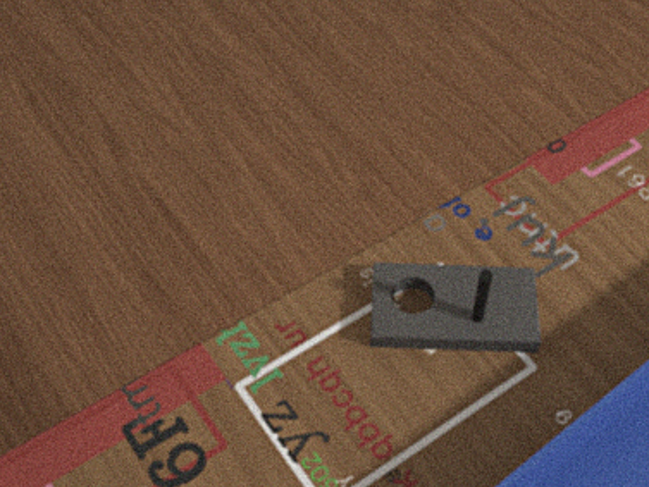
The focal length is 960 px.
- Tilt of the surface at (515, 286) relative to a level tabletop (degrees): 0°
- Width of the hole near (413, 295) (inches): 0.7 inches
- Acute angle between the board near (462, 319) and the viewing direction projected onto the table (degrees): 85°
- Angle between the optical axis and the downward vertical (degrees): 36°
